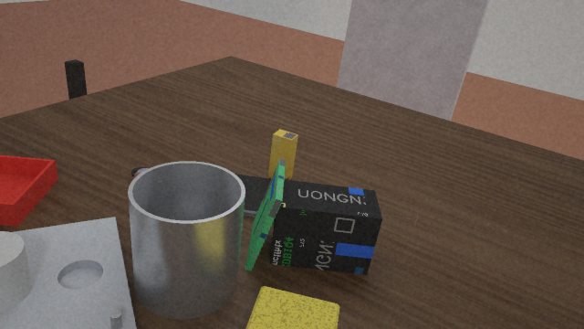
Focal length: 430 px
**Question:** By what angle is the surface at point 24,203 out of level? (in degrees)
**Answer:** 90 degrees

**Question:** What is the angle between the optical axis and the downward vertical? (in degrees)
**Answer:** 61 degrees

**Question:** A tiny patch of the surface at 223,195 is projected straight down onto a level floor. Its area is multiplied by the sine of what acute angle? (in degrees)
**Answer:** 0 degrees

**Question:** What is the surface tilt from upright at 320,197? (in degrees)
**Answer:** 90 degrees

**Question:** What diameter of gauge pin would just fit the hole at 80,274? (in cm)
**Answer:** 3.2 cm

